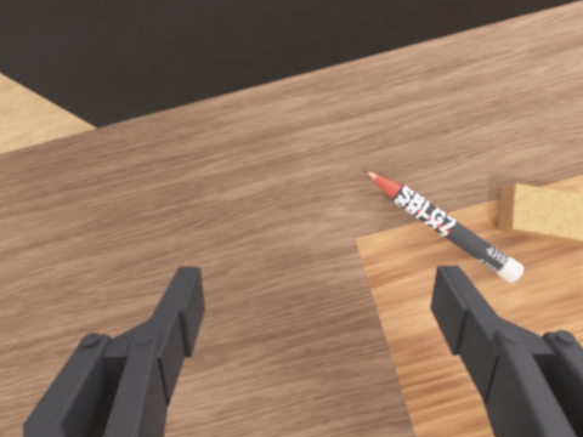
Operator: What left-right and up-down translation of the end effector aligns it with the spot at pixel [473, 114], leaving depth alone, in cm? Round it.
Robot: 15 cm to the right, then 2 cm up
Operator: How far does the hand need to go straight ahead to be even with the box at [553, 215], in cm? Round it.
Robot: 14 cm
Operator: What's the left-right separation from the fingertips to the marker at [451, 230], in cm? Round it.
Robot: 12 cm to the right
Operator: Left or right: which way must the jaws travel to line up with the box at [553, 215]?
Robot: right
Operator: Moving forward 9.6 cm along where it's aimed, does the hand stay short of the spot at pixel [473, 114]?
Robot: yes
